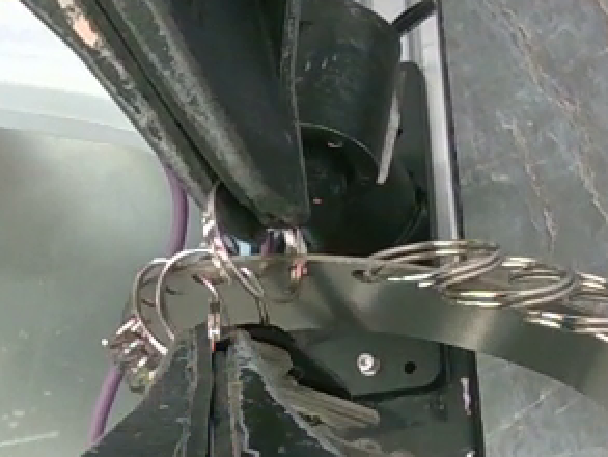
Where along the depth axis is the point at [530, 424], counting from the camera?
0.406 meters
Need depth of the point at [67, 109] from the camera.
0.386 meters
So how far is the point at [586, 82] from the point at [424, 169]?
0.094 meters
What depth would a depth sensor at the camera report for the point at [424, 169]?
0.483 meters
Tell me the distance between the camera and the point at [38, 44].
0.385 meters
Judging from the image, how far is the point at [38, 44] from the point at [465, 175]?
0.230 meters
